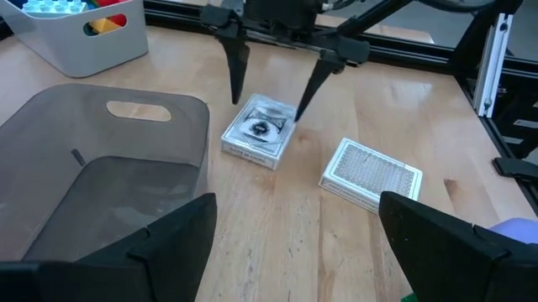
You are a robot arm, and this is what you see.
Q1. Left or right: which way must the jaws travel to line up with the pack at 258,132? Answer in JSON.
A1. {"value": "left"}

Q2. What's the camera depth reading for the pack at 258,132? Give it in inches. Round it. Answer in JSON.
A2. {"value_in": 12}

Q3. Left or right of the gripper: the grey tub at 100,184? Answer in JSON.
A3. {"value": "left"}

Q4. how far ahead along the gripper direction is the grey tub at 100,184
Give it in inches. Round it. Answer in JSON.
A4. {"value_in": 5}

